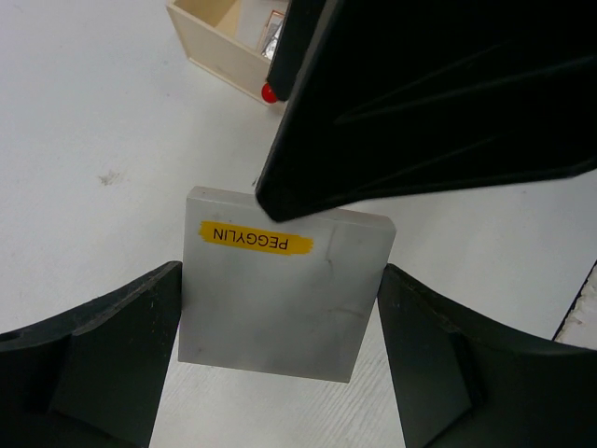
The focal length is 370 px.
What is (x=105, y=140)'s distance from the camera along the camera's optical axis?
0.369 meters

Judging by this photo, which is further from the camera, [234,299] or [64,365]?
[234,299]

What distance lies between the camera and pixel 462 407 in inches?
2.95

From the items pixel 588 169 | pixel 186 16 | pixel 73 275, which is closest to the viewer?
pixel 588 169

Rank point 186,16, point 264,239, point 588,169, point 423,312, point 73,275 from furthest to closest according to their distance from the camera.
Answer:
point 73,275, point 186,16, point 264,239, point 423,312, point 588,169

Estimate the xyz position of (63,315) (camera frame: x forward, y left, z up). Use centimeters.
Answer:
(9.1, 5.9, -2.2)

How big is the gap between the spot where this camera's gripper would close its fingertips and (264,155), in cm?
24.1

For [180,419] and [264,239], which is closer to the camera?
[264,239]

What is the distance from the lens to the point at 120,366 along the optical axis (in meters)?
0.095

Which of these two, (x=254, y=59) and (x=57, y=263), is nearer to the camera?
(x=254, y=59)

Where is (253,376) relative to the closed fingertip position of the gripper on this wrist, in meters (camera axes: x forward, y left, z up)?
(0.176, 0.032, -0.114)

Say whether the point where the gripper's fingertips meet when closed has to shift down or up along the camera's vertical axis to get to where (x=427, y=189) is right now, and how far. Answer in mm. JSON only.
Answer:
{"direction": "up", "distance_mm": 27}

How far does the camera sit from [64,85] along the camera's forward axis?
1.249 feet

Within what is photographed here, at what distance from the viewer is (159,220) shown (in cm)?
35.3

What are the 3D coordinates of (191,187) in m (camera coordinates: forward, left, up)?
(0.361, 0.102, 0.042)

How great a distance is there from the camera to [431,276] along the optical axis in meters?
0.349

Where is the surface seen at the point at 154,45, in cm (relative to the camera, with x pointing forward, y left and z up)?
(39.4, 15.3, 20.1)

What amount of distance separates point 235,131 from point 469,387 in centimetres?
34.5

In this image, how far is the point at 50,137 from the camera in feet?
1.207

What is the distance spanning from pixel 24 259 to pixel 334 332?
33.6 centimetres

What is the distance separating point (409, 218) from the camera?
36.1cm

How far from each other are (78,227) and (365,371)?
0.994ft

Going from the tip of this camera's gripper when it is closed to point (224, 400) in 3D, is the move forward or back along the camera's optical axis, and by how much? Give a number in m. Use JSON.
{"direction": "forward", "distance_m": 0.171}

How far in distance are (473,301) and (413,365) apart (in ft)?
0.910

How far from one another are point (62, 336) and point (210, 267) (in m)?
0.062

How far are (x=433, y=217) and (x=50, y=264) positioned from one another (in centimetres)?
37.2

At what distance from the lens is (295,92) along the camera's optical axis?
0.081m
